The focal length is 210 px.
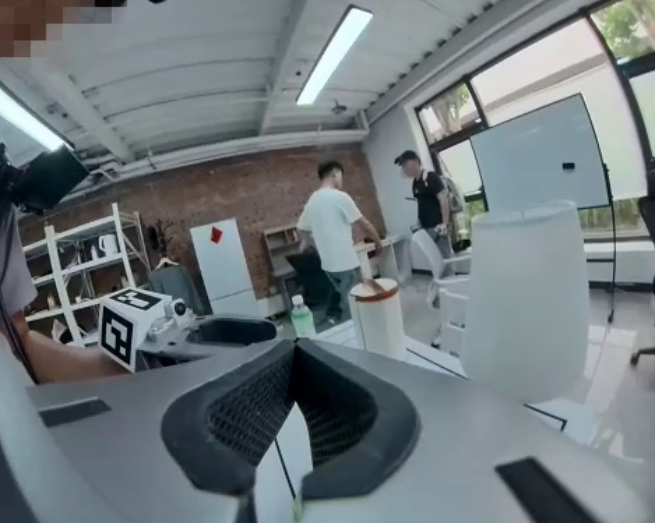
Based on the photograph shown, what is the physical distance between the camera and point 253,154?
2776mm

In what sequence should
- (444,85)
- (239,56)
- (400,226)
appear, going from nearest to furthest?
(239,56)
(444,85)
(400,226)

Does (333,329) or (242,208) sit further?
(242,208)

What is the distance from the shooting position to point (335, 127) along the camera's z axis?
3.440 meters

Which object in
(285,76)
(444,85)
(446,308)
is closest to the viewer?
(446,308)

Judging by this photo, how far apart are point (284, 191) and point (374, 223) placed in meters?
1.745

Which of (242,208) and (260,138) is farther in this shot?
(242,208)

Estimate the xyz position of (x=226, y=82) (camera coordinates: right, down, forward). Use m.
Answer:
(-0.980, -1.827, 1.550)

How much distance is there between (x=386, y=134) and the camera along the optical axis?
3100mm

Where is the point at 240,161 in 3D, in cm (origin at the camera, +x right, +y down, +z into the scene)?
(-125.0, -147.4, 270.4)

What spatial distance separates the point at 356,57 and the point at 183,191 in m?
2.770

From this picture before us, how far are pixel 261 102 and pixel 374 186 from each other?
2455 mm

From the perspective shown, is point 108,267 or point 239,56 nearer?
point 239,56

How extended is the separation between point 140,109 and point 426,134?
375.2 cm

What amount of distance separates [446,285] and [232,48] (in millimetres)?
2522

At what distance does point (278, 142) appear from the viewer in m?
2.644

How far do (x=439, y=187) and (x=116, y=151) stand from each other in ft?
12.161

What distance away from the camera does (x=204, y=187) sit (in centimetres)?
251.1

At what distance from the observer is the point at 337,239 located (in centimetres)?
166.4

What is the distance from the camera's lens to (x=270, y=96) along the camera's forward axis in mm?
1797

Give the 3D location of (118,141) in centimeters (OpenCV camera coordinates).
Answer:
(-245.4, -138.8, 151.7)

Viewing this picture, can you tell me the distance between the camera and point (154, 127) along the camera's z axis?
1.727 m

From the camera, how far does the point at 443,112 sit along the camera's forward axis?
241.8 centimetres
